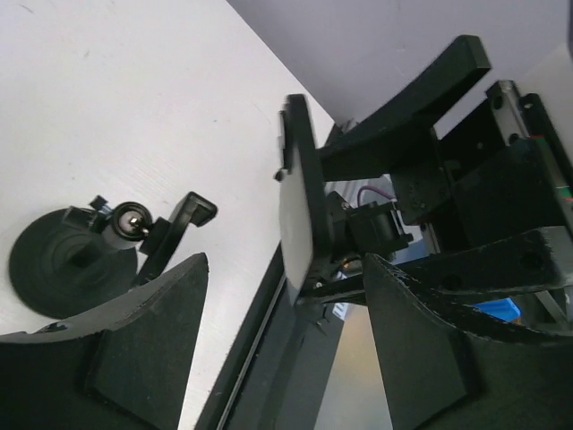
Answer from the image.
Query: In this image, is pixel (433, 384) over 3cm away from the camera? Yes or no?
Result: yes
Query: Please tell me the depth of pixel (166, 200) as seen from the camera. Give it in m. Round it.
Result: It's about 0.43m away.
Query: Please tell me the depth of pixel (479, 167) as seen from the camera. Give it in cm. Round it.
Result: Roughly 17cm.
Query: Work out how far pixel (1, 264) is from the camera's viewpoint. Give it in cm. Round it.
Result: 31cm from the camera.
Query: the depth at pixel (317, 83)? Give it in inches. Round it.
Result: Somewhere near 28in.
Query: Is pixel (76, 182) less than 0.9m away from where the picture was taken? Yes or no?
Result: yes
